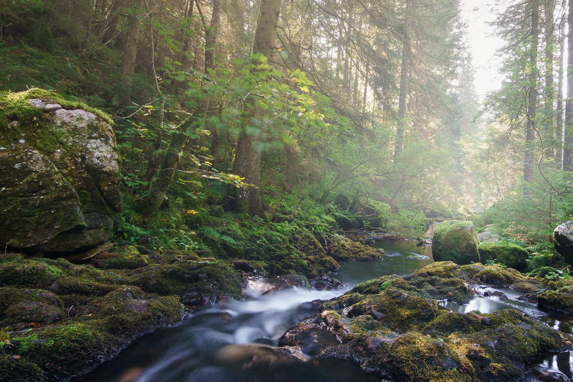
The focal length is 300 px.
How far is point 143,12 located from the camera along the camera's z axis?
16.9 feet

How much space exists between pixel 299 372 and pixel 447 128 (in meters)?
26.8

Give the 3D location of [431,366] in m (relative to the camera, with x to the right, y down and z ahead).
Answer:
(1.46, 1.70, 2.95)

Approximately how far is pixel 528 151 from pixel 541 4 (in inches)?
259

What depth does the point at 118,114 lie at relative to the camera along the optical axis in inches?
307

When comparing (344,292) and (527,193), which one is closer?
(344,292)

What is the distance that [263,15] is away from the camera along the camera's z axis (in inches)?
273

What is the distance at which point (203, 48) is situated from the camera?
7.19 m

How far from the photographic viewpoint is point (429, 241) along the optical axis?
11.7 m

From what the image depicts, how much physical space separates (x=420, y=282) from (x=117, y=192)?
18.3 ft

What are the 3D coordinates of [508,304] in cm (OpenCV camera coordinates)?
(394, 198, 489)

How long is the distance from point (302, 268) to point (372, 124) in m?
5.28

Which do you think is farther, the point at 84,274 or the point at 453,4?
the point at 453,4

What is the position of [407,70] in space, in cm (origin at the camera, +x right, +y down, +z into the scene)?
(787, -778, 1727)

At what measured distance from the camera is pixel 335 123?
671 cm

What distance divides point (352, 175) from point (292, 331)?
777 cm

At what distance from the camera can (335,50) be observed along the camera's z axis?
39.0 ft

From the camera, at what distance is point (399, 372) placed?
3079mm

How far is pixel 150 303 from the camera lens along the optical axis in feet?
13.9

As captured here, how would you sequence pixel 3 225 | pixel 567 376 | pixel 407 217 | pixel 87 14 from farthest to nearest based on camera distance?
pixel 407 217
pixel 87 14
pixel 3 225
pixel 567 376

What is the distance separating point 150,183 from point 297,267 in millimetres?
3342

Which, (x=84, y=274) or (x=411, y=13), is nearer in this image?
(x=84, y=274)

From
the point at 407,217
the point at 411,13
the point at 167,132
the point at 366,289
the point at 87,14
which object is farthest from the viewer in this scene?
the point at 411,13
